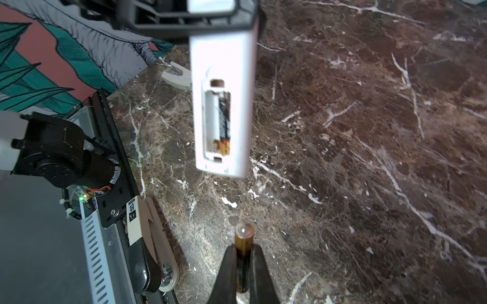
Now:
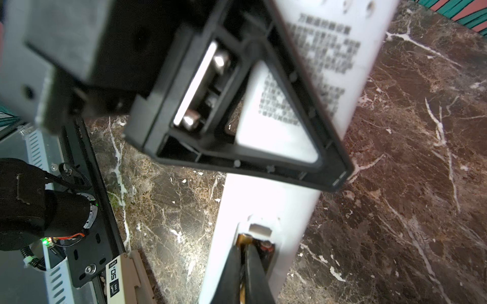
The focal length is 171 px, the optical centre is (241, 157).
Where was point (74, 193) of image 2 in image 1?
[104, 157]
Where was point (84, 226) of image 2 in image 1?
[110, 181]
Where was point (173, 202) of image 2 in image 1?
[179, 160]
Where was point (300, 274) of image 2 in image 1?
[283, 202]
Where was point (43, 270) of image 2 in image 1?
[80, 219]
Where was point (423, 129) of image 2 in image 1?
[390, 77]
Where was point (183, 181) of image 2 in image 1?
[187, 143]
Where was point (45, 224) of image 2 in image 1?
[82, 170]
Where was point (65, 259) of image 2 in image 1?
[96, 209]
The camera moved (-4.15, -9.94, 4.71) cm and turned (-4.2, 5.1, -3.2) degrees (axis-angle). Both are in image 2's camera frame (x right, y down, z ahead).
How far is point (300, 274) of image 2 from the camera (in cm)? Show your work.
Same point in image 1: (283, 202)
Lens distortion: small, but non-square pixels can throw off triangulation
Estimated depth ≈ 23.0 cm
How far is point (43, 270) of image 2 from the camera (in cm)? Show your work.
Same point in image 1: (80, 219)
Lens distortion: small, but non-square pixels can throw off triangulation
Estimated depth ≈ 28.2 cm
